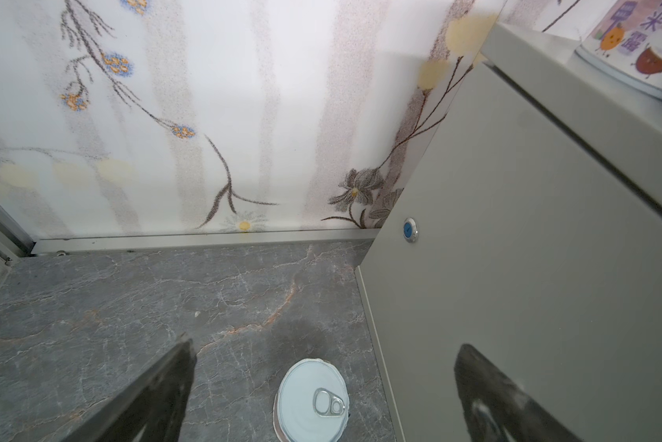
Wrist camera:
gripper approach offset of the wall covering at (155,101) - 0.246 m
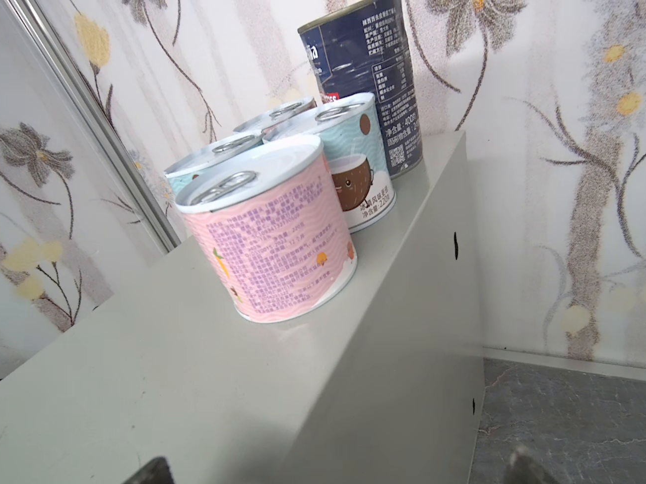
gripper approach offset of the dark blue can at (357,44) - 0.203 m
